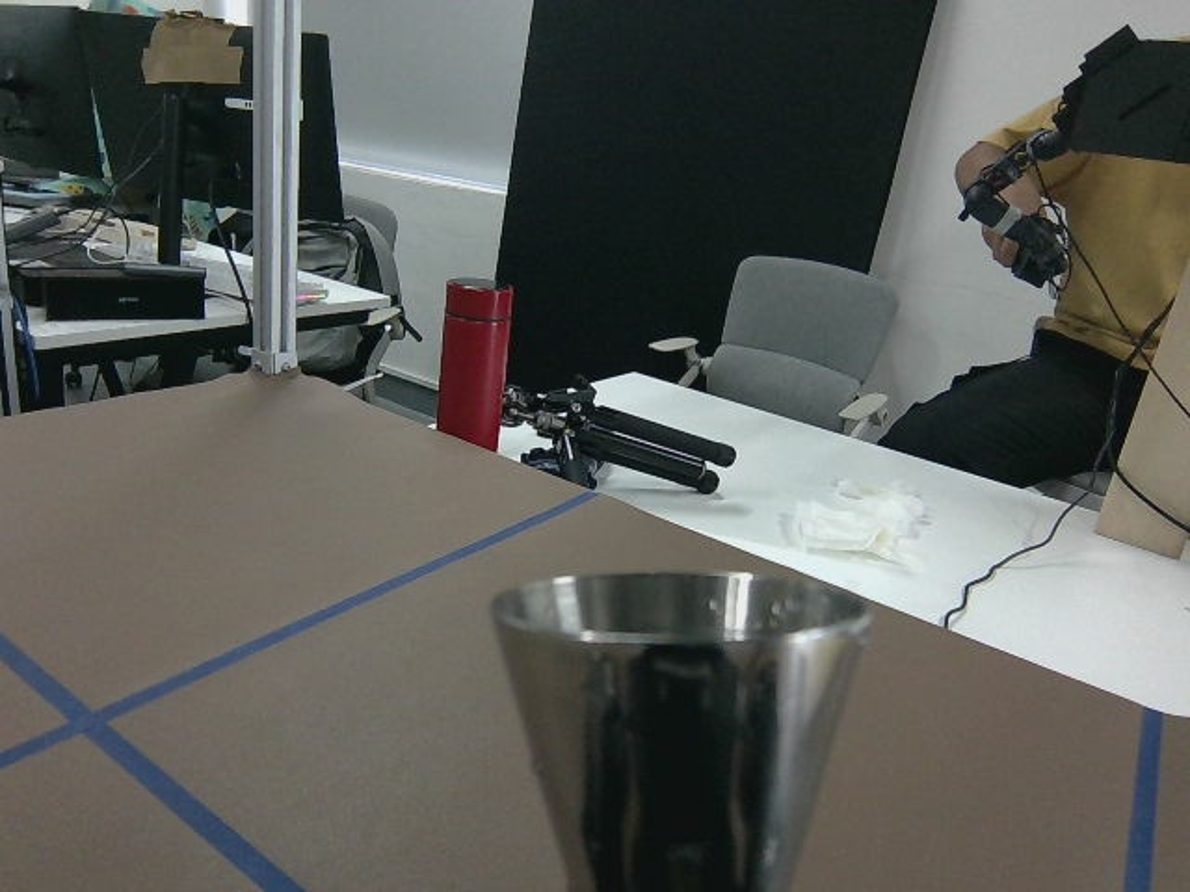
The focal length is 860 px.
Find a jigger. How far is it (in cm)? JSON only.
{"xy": [634, 649], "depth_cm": 19.3}
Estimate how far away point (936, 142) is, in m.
2.196
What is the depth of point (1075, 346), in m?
1.411
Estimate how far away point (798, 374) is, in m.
2.201
